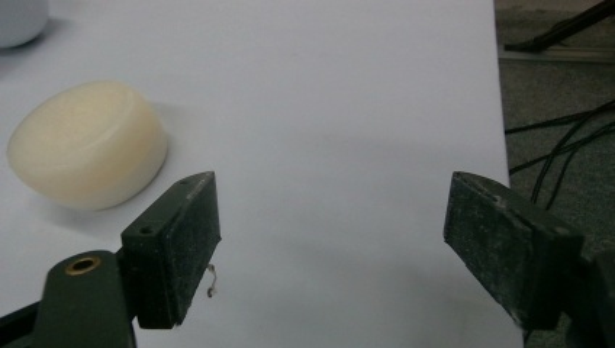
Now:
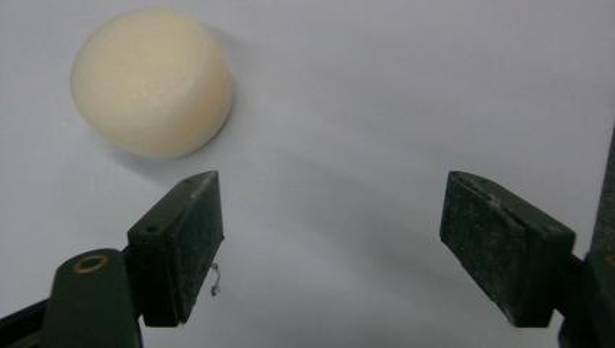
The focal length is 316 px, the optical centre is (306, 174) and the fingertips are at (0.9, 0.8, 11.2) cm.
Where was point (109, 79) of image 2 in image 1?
[43, 135]
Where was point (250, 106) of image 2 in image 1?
[184, 154]
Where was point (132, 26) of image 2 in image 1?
[71, 96]
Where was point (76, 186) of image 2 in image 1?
[6, 252]
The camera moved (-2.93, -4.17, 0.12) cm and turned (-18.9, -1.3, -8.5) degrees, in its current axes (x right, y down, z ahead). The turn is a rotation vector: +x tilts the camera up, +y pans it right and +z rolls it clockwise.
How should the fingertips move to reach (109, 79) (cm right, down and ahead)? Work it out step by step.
Same point in image 1: (43, 135)
Lens distortion: small
With the camera's turn undone = (43, 135) rotated by (18.9, 1.3, 8.5) degrees = (41, -22)
Shift in y = -22 - 79 = -101 px
Pixels from centre = -22 - 174 = -196 px
Depth = (focal length * move down - pixels from centre * move ahead) / shift = (316 * (-4.17) - (-196) * 0.12) / (-101) = (-1317.72 - (-23.52)) / (-101) = -1294.2 / (-101) = 12.8 cm
Right of the camera = (x - centre x) * depth / focal length = (109 - 306) * 12.8 / 316 = -8.0 cm
Down from the camera = (y - centre y) * depth / focal length = (79 - 174) * 12.8 / 316 = -3.8 cm
From the fingertips = (right, down, depth) - fingertips = (-8.0, -3.8, 12.8) - (0.9, 0.8, 11.2) = (-8.9, -4.6, 1.6) cm
If I closed now, would that point be between the fingertips? no
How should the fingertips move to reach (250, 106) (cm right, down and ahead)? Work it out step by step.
Same point in image 1: (184, 154)
Lens distortion: small
With the camera's turn undone = (184, 154) rotated by (18.9, 1.3, 8.5) degrees = (194, 24)
Shift in y = 24 - 106 = -82 px
Pixels from centre = 24 - 174 = -150 px
Depth = (focal length * move down - pixels from centre * move ahead) / shift = (316 * (-4.17) - (-150) * 0.12) / (-82) = (-1317.72 - (-18)) / (-82) = -1299.72 / (-82) = 15.9 cm
Right of the camera = (x - centre x) * depth / focal length = (250 - 306) * 15.9 / 316 = -2.8 cm
Down from the camera = (y - centre y) * depth / focal length = (106 - 174) * 15.9 / 316 = -3.4 cm
From the fingertips = (right, down, depth) - fingertips = (-2.8, -3.4, 15.9) - (0.9, 0.8, 11.2) = (-3.7, -4.2, 4.7) cm
If I closed now, would that point be between the fingertips? no
